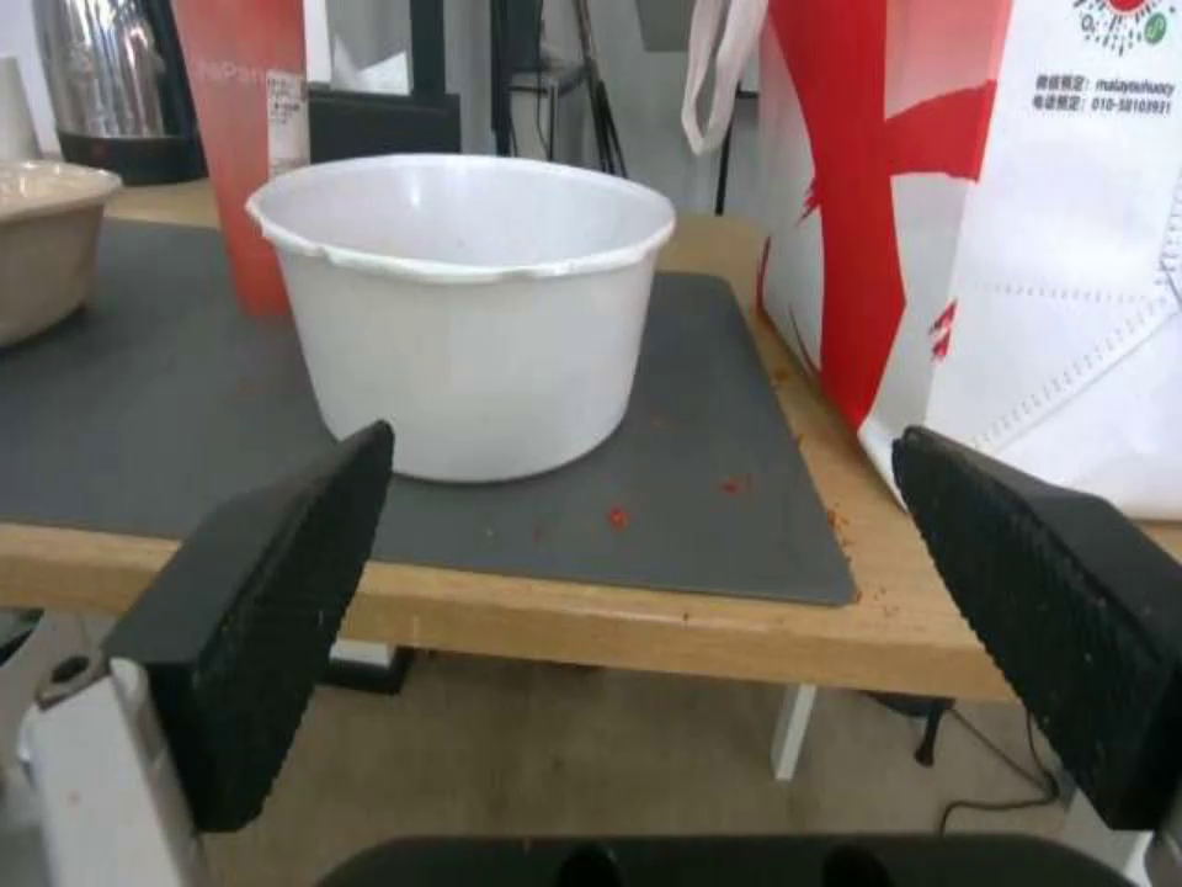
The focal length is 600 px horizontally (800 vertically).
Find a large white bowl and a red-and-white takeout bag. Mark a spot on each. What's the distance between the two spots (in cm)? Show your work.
Large white bowl: pixel (462, 309), depth ~ 25.4 cm
Red-and-white takeout bag: pixel (985, 222), depth ~ 27.5 cm
Difference across the image ~ 23.9 cm
Depth difference = 27.5 - 25.4 = 2.1 cm
Distance = sqrt(difference across the image**2 + depth difference**2) = sqrt(23.9**2 + 2.1**2) = 24.0 cm
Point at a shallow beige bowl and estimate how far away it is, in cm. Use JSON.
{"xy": [43, 240], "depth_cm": 36.5}
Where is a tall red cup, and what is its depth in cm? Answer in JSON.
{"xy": [246, 137], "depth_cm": 40.3}
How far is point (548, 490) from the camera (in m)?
0.313
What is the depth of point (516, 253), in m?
0.457
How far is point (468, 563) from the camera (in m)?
0.266
